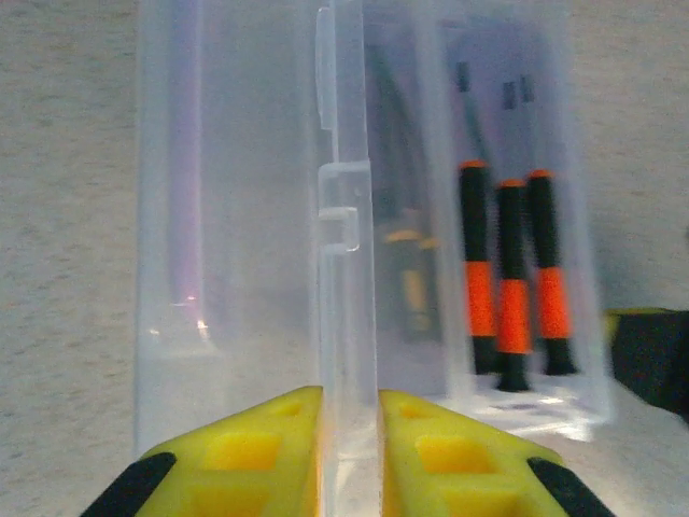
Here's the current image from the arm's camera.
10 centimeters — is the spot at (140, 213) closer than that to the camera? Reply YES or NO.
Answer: NO.
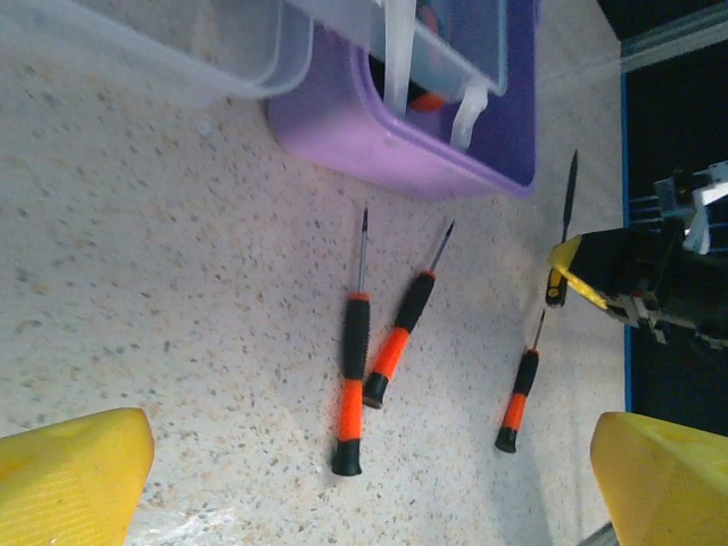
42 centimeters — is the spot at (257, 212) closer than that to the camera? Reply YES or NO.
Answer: YES.
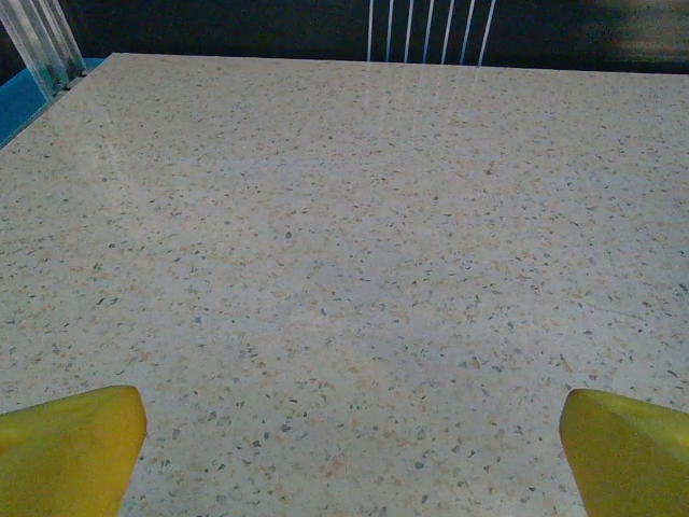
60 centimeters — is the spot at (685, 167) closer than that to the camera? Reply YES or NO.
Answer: YES.
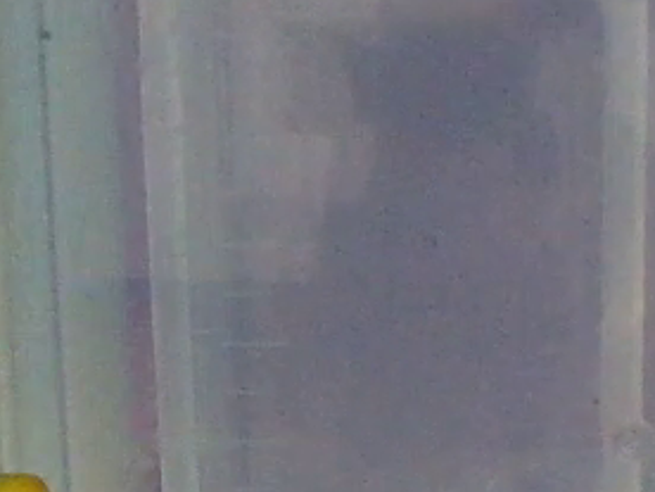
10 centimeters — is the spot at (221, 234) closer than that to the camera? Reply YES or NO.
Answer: NO.
